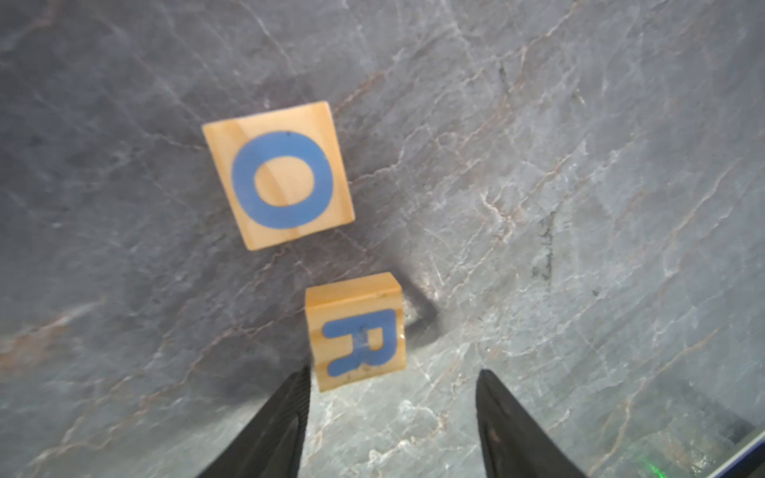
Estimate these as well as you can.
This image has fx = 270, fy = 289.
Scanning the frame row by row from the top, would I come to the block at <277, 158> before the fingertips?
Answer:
yes
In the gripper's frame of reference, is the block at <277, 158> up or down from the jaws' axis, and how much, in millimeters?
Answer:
up 74 millimeters
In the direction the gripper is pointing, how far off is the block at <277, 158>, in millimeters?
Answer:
~6 millimeters
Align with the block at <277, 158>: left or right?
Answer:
left
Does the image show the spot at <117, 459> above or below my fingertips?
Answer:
below
